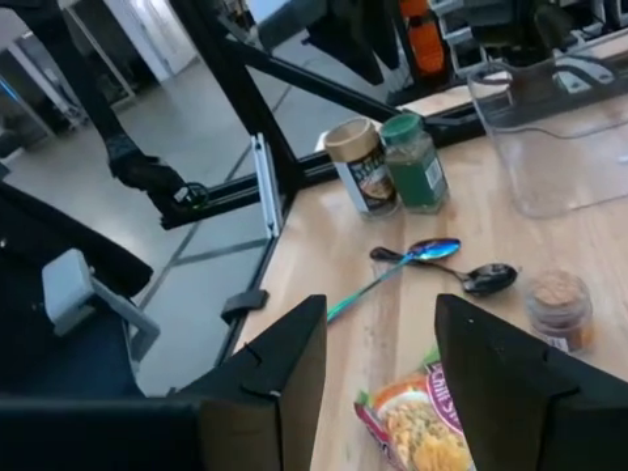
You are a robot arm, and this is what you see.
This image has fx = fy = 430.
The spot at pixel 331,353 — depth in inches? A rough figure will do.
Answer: around 15 in
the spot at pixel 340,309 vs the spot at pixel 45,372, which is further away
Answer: the spot at pixel 45,372
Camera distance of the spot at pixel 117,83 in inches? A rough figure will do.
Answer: around 216 in
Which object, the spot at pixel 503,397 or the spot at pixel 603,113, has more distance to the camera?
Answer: the spot at pixel 603,113
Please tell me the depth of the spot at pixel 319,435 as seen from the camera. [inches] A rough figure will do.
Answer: around 13 in
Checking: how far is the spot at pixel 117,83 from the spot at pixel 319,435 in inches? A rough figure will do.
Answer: around 240 in
